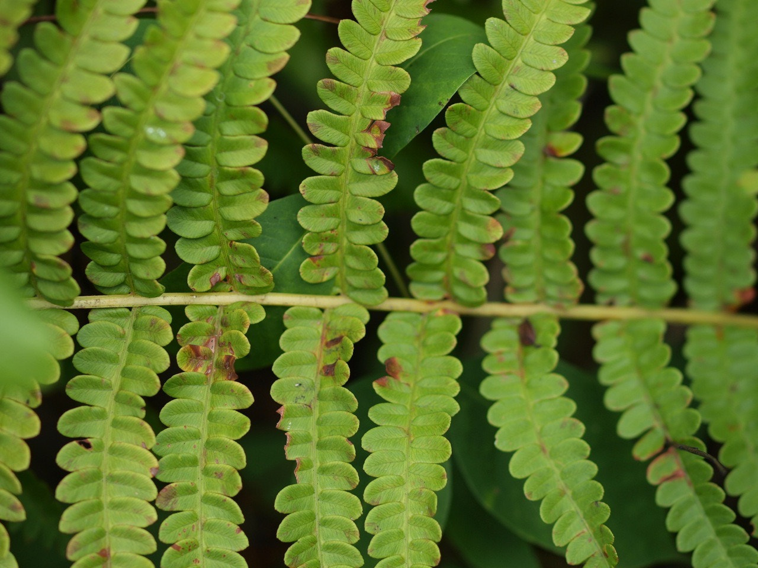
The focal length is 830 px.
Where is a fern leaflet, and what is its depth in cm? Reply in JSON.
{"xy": [546, 193], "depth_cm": 21.0}
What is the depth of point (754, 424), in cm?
20.9
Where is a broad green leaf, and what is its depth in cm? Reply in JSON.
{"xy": [429, 76], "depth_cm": 19.7}
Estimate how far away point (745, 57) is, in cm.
21.0
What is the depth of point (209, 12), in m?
0.164
